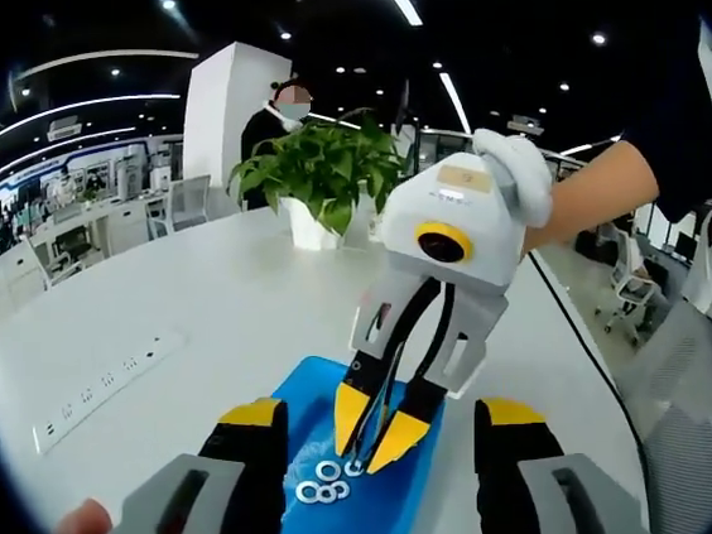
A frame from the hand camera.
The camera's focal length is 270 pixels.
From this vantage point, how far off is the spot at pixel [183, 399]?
It's roughly 20.7 cm from the lens.

